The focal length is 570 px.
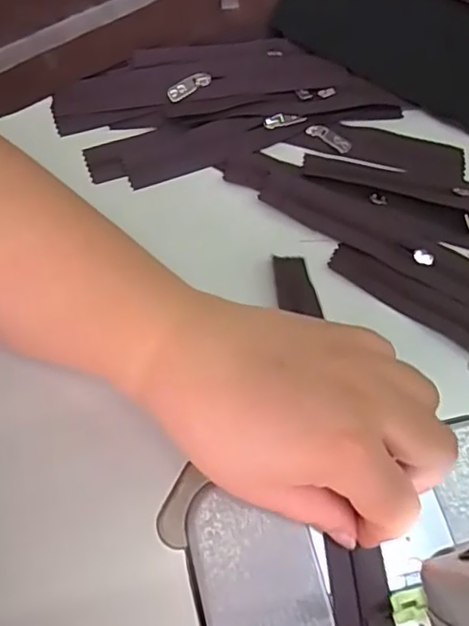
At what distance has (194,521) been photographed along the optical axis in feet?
0.907

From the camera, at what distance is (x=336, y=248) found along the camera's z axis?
1.103 ft

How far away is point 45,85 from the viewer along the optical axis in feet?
1.096

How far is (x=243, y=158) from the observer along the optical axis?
13.51 inches

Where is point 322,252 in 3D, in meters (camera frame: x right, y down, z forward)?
(0.048, -0.037, 0.334)

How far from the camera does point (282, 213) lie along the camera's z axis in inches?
13.19

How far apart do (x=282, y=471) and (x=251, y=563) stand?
2.70 inches

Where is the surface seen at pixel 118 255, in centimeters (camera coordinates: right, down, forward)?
(-5.1, -2.6, 24.2)

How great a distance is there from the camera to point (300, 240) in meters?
0.334

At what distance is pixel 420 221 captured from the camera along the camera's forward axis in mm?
345

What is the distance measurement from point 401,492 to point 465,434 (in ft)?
0.314

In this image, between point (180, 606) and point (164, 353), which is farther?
point (180, 606)

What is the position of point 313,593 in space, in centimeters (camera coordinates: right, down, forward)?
(3.2, 12.0, 27.8)

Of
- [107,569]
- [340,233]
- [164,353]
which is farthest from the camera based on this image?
[340,233]

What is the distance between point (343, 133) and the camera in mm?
359

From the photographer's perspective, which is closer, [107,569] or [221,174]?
[107,569]

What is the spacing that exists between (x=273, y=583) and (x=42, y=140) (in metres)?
0.261

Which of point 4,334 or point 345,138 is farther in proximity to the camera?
point 345,138

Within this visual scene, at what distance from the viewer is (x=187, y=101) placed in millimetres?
343

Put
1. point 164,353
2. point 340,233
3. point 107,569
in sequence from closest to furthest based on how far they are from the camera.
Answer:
point 164,353 < point 107,569 < point 340,233

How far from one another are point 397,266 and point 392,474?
0.458 feet

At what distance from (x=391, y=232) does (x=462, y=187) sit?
57mm
